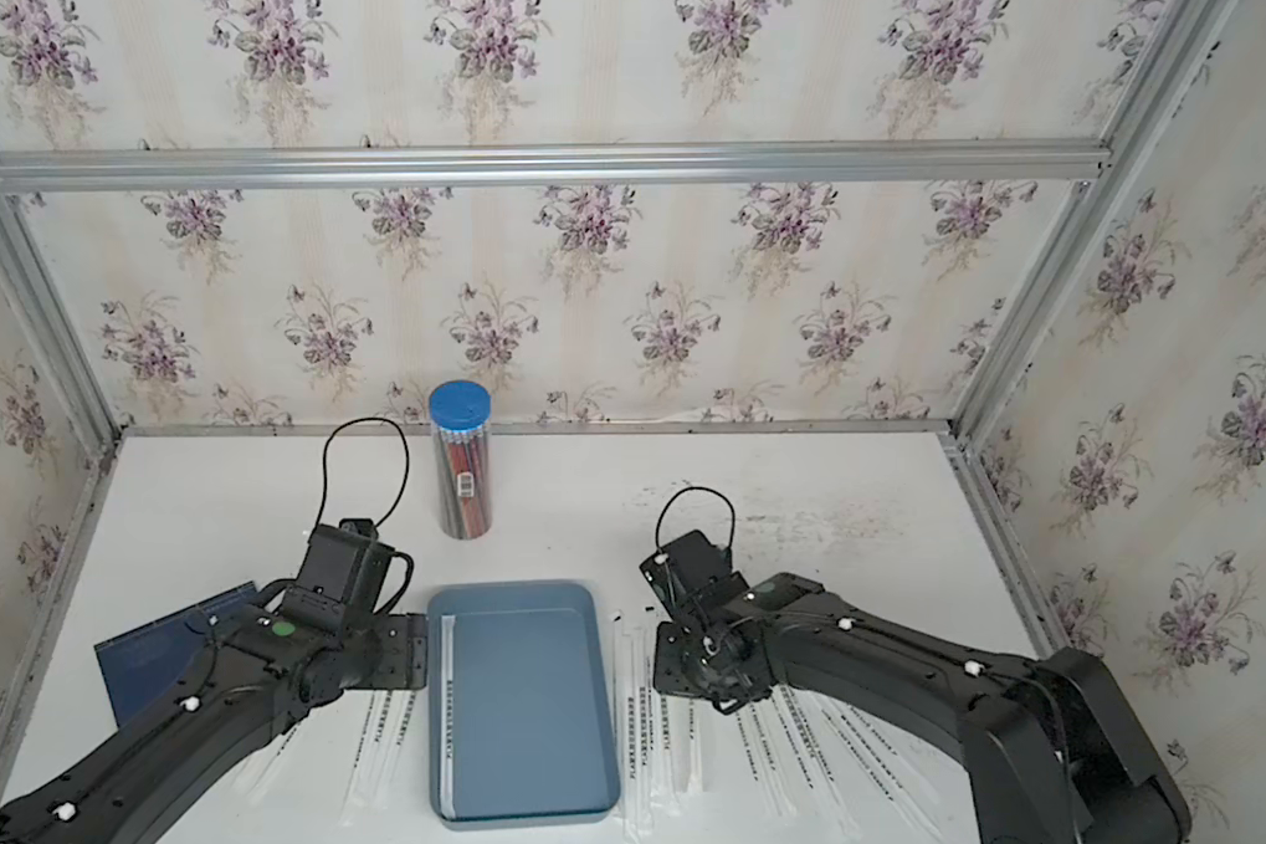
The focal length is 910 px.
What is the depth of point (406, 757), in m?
0.929
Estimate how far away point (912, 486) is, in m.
1.183
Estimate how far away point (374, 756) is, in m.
0.930
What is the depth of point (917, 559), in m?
1.109
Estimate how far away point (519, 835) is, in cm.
87.5
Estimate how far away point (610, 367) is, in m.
1.210
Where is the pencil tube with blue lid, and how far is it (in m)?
(461, 410), 0.983 m
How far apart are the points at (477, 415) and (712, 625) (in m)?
0.393
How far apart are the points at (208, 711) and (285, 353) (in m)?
0.725
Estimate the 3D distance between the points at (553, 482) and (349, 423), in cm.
43.9
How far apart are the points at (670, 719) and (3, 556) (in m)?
0.756
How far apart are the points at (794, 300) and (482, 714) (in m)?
0.643
